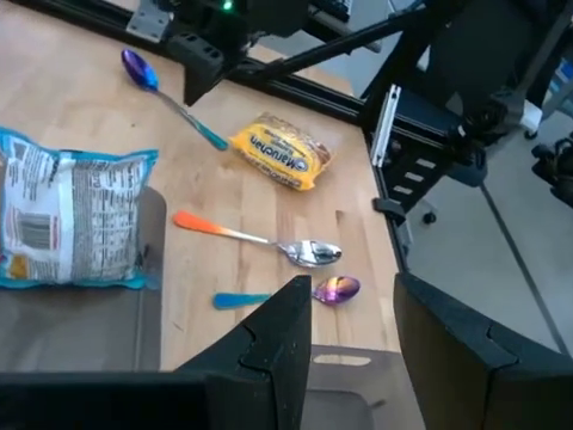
- Which sits closer to the camera, pixel (369, 314) or pixel (531, 288), in this frame?
- Pixel (369, 314)
- Depth to pixel (97, 412), please.
- 3.7 cm
- Give me the depth of pixel (47, 143).
- 45.0 cm
- Pick the farther one: pixel (427, 142) or pixel (227, 237).
- Pixel (427, 142)
- Depth to pixel (147, 387), please.
- 3.6 cm
